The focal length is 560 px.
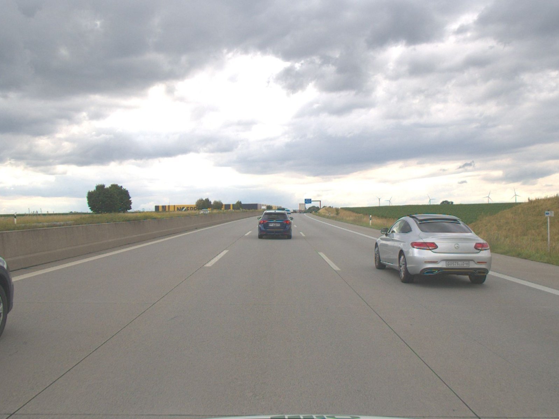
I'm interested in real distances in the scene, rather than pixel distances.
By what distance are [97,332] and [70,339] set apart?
0.49 m

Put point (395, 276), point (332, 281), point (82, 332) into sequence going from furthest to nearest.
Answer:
point (395, 276), point (332, 281), point (82, 332)

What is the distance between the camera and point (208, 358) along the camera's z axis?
575 cm

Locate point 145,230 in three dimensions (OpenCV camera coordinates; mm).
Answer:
(-6480, 973, 27254)

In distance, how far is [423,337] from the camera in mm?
6858

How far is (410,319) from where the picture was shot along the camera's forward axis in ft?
25.9

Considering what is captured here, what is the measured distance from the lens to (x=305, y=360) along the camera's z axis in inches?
225

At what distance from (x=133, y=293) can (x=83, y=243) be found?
30.3 ft

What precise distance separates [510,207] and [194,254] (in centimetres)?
5878

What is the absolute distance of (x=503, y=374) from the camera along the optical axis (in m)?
5.31

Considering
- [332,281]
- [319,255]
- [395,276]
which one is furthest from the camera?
[319,255]

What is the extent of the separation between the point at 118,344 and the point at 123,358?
1.91ft

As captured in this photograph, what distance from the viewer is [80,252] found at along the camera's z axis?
713 inches

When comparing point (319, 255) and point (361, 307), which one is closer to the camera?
point (361, 307)

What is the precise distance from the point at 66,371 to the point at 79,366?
0.49 ft

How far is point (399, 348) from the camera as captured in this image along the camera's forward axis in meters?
6.25

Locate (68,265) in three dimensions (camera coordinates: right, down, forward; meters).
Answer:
(-5.58, 1.43, 15.00)

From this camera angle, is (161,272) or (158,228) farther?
(158,228)

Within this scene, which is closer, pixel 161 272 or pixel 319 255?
pixel 161 272

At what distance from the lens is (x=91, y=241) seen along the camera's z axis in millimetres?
19456

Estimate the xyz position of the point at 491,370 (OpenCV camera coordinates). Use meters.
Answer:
(2.04, 1.48, 5.41)

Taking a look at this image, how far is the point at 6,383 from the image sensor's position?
16.4 ft

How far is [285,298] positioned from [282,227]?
700 inches
